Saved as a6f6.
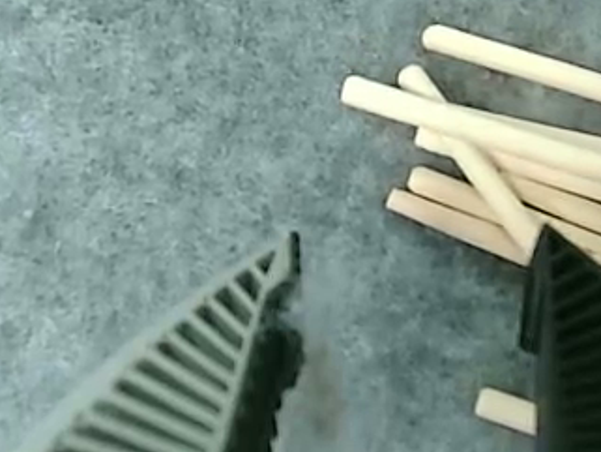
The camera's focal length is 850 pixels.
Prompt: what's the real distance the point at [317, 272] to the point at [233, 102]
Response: approx. 3.5 cm

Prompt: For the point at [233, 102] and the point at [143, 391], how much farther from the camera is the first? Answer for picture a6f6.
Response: approx. 5.6 cm

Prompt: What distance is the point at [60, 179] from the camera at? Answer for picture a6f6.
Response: approx. 16.1 cm

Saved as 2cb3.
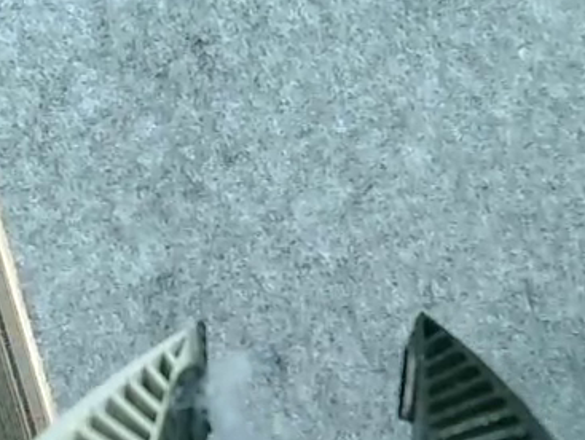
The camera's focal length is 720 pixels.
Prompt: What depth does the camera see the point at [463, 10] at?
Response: approx. 25.4 cm

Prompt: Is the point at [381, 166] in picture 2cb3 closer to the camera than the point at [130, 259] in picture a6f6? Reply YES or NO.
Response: NO

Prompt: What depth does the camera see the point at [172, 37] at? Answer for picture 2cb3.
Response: approx. 25.2 cm

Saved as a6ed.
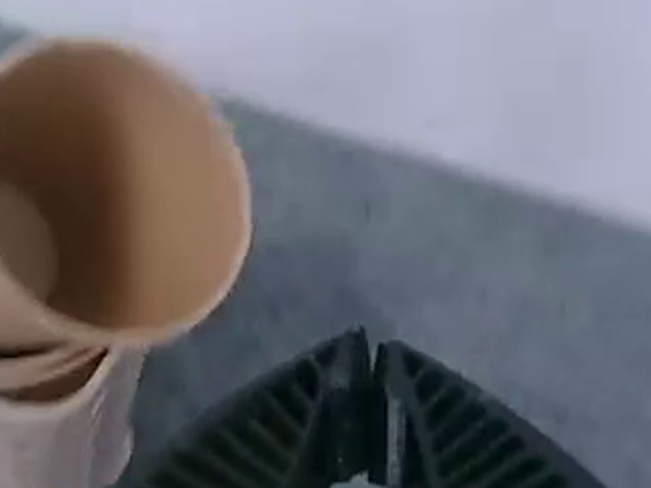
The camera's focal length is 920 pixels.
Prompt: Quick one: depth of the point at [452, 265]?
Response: approx. 50.7 cm

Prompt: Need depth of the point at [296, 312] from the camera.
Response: approx. 46.9 cm

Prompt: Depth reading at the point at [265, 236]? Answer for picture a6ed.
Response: approx. 49.1 cm

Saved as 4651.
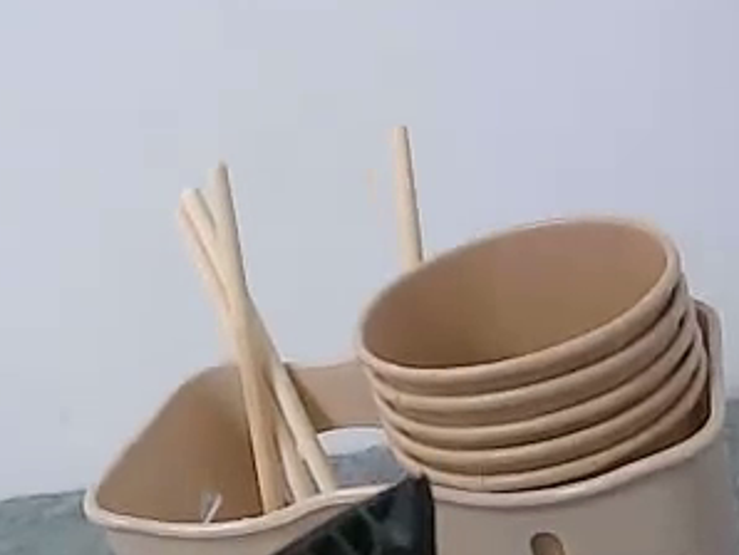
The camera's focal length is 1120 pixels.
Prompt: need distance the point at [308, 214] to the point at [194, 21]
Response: approx. 10.5 cm

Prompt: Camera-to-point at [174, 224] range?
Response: approx. 58.6 cm

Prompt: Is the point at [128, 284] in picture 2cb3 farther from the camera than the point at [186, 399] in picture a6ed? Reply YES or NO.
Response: NO

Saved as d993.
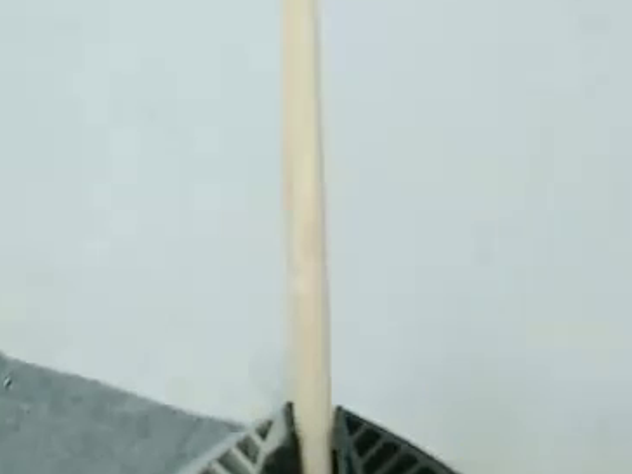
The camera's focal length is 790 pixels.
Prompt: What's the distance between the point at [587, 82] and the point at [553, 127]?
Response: approx. 2.7 cm

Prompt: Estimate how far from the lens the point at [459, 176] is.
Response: approx. 41.7 cm

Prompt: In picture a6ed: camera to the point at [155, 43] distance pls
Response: approx. 55.2 cm

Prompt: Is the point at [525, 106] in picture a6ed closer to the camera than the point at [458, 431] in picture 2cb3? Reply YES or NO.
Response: NO

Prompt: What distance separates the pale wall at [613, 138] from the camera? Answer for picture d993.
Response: approx. 38.7 cm

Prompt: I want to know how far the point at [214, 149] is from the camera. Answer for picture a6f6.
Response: approx. 15.8 cm

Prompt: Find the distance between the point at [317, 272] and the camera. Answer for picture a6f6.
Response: approx. 15.7 cm

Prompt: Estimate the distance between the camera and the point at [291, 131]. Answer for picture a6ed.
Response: approx. 53.5 cm

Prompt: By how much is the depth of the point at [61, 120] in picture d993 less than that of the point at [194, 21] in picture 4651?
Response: 7.5 cm

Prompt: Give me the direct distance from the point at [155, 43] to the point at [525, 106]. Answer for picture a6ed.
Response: approx. 22.2 cm

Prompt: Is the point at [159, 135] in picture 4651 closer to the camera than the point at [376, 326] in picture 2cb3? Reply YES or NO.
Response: NO

